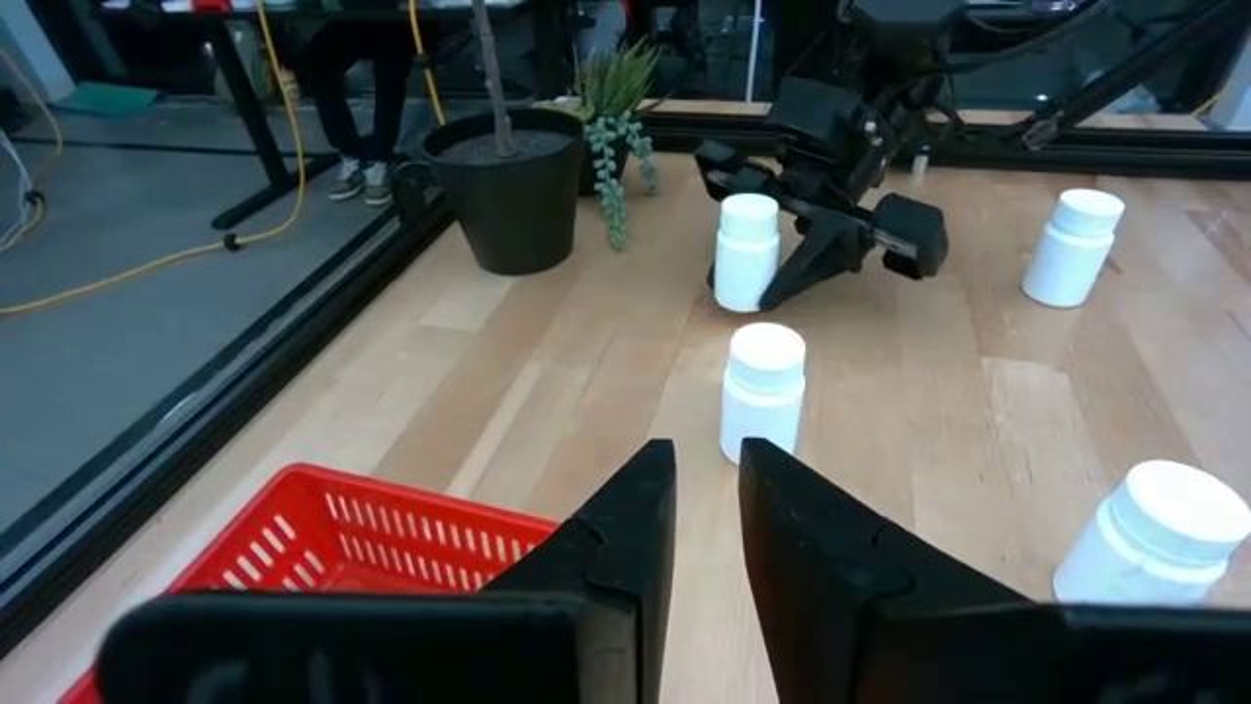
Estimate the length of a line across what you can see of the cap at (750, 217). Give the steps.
True span ≈ 3.4 cm
Edges: (722, 217), (776, 217)
Span in the image = 776 − 722 = 54 px
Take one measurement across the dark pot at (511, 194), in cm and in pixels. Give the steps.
True span ≈ 9.2 cm
Edges: (450, 201), (577, 184)
Span in the image = √((577 − 450)² + (201 − 184)²) = 128 px
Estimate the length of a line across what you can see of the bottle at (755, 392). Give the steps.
True span ≈ 3.7 cm
Edges: (724, 391), (802, 395)
Span in the image = √((802 − 724)² + (395 − 391)²) = 78 px
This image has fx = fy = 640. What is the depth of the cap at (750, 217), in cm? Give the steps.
Depth = focal length × true span ÷ span in the image = 640 × 3.4 ÷ 54 = 40.3 cm
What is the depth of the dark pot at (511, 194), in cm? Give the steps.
Depth = focal length × true span ÷ span in the image = 640 × 9.2 ÷ 128 = 46.0 cm
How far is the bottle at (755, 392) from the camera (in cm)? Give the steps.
Depth = focal length × true span ÷ span in the image = 640 × 3.7 ÷ 78 = 30.4 cm
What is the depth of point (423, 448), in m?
0.35
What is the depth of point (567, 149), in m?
0.44
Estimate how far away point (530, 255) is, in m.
0.48
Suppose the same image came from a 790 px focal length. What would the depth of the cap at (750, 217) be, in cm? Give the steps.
Depth = focal length × true span ÷ span in the image = 790 × 3.4 ÷ 54 = 49.7 cm
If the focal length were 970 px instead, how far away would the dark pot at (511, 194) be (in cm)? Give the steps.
Depth = focal length × true span ÷ span in the image = 970 × 9.2 ÷ 128 = 69.7 cm
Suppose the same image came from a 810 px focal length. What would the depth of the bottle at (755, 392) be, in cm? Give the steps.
Depth = focal length × true span ÷ span in the image = 810 × 3.7 ÷ 78 = 38.4 cm
